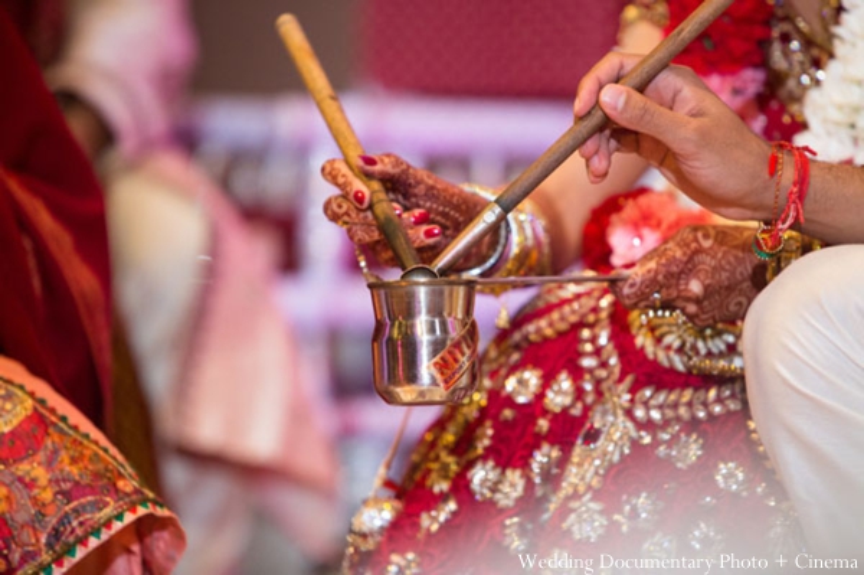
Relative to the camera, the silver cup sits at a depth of 4 feet.
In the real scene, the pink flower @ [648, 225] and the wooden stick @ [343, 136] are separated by 1 foot, point to point.
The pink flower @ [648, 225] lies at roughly 5 feet from the camera.
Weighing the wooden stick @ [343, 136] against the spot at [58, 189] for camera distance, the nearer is the wooden stick @ [343, 136].
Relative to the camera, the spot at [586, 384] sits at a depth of 5 feet.
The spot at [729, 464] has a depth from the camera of 5 feet.
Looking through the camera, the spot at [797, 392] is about 4 feet away.
